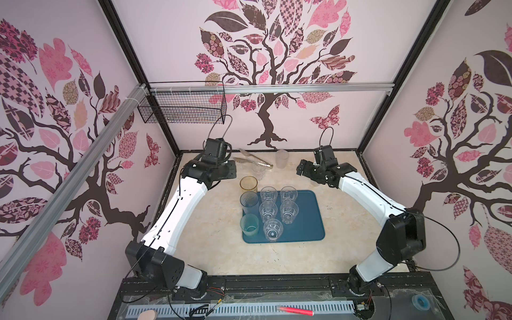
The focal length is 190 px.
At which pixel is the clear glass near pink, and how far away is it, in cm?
(268, 194), 97.8 cm
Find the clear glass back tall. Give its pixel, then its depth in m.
(282, 156), 1.112 m
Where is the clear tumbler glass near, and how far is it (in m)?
(288, 209), 0.949 m
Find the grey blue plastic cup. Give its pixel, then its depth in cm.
(249, 200), 92.0 cm
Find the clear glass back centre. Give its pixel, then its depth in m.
(259, 170), 1.124 m
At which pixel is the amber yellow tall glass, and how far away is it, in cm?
(247, 183), 91.7 cm
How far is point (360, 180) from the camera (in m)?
0.567
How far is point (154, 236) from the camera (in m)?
0.417
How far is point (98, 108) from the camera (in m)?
0.673
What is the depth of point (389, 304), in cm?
71.4
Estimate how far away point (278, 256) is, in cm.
84.1
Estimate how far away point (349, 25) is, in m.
0.760
